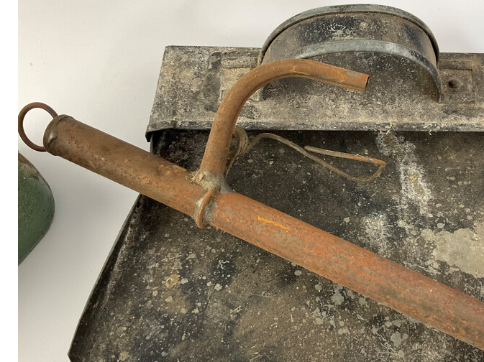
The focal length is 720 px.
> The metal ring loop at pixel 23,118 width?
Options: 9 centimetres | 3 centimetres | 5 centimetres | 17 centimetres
3 centimetres
